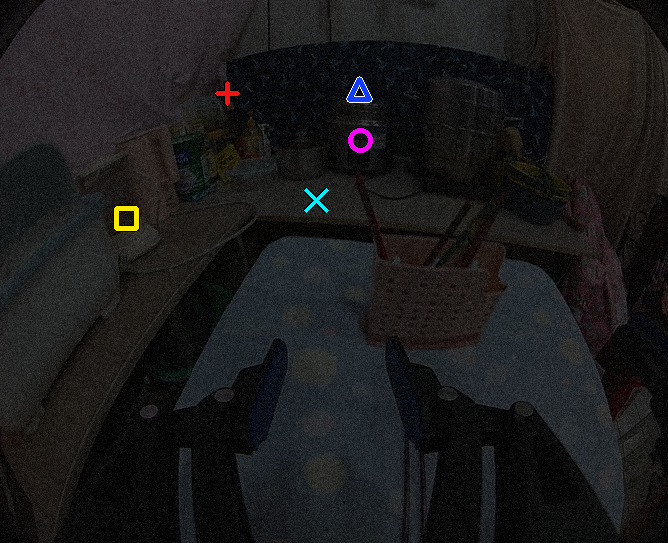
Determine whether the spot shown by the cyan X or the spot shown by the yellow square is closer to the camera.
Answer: the spot shown by the yellow square
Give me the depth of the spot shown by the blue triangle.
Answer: 889mm
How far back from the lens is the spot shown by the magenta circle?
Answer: 770mm
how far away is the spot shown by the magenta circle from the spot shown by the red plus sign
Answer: 728mm
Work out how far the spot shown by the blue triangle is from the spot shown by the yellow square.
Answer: 939mm
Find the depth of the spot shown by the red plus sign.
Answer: 962mm
